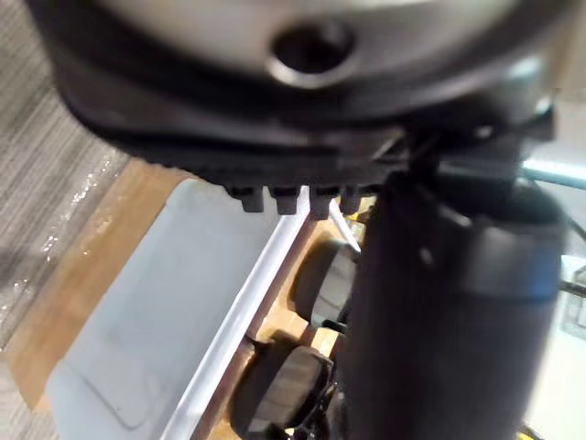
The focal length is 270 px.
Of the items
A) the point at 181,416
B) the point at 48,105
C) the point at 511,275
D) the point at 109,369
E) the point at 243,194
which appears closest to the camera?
the point at 511,275

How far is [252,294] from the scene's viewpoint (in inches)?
14.71

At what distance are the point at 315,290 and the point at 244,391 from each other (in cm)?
17.8

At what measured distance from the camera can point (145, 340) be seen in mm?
442

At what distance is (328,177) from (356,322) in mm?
36

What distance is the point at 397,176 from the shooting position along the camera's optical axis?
0.05 metres

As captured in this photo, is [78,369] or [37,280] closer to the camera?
[78,369]

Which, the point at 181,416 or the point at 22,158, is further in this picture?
the point at 22,158

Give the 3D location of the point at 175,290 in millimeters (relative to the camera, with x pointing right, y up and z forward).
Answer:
(-214, -90, 449)

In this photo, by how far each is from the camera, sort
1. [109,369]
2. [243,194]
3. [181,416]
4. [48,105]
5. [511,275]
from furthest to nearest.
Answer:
1. [48,105]
2. [109,369]
3. [181,416]
4. [243,194]
5. [511,275]

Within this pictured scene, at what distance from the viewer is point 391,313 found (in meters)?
0.05

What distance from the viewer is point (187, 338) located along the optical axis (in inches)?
15.60

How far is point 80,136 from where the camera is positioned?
60.0 centimetres

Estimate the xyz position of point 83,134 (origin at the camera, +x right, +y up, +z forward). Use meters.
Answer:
(-0.493, 0.225, 0.604)

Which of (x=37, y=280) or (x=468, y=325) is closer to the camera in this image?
(x=468, y=325)

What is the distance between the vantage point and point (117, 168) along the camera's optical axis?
67.9 centimetres

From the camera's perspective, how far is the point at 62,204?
2.025ft

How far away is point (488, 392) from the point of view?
0.157 feet

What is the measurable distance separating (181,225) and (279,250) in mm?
233

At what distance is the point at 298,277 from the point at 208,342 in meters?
0.16

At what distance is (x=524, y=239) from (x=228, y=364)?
0.43 metres

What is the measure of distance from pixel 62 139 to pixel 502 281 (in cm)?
79.5

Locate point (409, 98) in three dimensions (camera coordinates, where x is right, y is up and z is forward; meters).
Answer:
(0.017, 0.022, 0.045)
